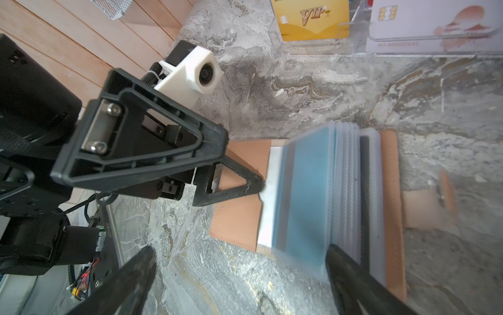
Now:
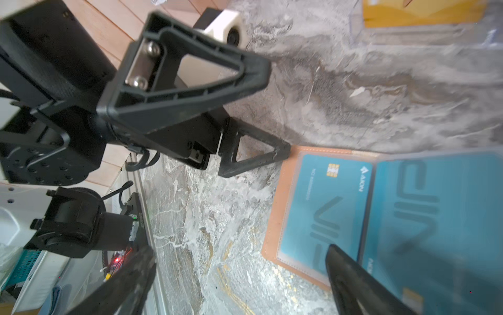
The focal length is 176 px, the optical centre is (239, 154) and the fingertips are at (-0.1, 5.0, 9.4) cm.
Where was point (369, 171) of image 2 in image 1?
[280, 153]
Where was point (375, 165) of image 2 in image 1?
[283, 148]
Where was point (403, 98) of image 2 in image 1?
[306, 95]
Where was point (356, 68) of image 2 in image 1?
[278, 74]
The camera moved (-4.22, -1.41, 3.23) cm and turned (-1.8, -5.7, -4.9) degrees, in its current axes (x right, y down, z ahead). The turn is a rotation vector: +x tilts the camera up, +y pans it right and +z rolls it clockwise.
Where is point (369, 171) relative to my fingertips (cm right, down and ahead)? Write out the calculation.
Same point in image 1: (280, 153)
Lens distortion: small
Corrected for the turn = (280, 153) rotated by (1.8, 5.7, 4.9) degrees = (299, 152)
Disparity in x = 299 - 369 = -70 px
Pixels from centre = 299 - 239 = 60 px
Depth = (focal length × move right - pixels from centre × move ahead) / disparity = (176 × (-4.22) - 60 × 3.23) / (-70) = (-742.72 - 193.8) / (-70) = -936.52 / (-70) = 13.4 cm
Right of the camera = (x - centre x) × depth / focal length = (369 - 239) × 13.4 / 176 = 9.9 cm
Down from the camera = (y - centre y) × depth / focal length = (171 - 154) × 13.4 / 176 = 1.3 cm
From the fingertips = (right, down, depth) - fingertips = (9.9, 1.3, 13.4) - (-0.1, 5.0, 9.4) = (10.0, -3.7, 4.0) cm
Would the fingertips close on that exact spot? no
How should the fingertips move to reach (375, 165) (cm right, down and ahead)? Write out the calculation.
Same point in image 1: (283, 148)
Lens distortion: small
Corrected for the turn = (283, 148) rotated by (1.8, 5.7, 4.9) degrees = (303, 147)
Disparity in x = 303 - 375 = -72 px
Pixels from centre = 303 - 239 = 64 px
Depth = (focal length × move right - pixels from centre × move ahead) / disparity = (176 × (-4.22) - 64 × 3.23) / (-72) = (-742.72 - 206.72) / (-72) = -949.44 / (-72) = 13.2 cm
Right of the camera = (x - centre x) × depth / focal length = (375 - 239) × 13.2 / 176 = 10.2 cm
Down from the camera = (y - centre y) × depth / focal length = (165 - 154) × 13.2 / 176 = 0.8 cm
From the fingertips = (right, down, depth) - fingertips = (10.2, 0.8, 13.2) - (-0.1, 5.0, 9.4) = (10.3, -4.2, 3.8) cm
Would the fingertips close on that exact spot? no
